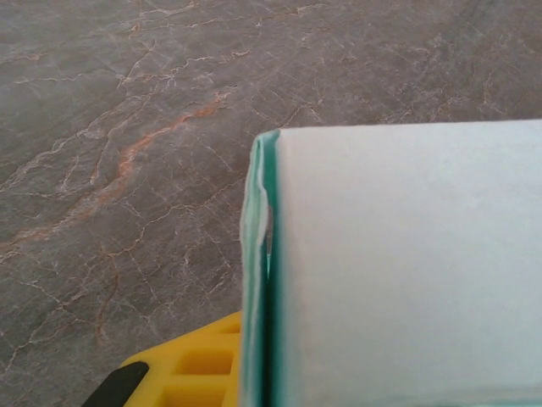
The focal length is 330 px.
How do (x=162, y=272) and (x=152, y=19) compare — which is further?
(x=152, y=19)

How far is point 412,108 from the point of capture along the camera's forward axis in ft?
0.85

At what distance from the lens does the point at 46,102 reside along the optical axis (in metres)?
0.19

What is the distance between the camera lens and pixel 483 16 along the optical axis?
14.88 inches

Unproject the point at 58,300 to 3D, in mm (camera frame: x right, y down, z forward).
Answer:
(-87, 40, 138)

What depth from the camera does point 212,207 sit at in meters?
0.18

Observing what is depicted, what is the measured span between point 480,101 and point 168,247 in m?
0.29

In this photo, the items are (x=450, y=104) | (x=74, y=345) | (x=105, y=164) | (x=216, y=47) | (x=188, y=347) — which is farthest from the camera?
(x=450, y=104)

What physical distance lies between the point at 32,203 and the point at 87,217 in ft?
0.09

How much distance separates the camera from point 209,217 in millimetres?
173

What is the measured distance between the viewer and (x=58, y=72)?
0.652 ft

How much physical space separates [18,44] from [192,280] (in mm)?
184

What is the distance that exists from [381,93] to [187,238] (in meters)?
0.19

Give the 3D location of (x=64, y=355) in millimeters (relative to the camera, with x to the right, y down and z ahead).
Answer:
(-79, 59, 129)

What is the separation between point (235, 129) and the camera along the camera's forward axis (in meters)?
0.21

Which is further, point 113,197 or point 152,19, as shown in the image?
point 152,19

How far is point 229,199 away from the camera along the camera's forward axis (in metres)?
0.18
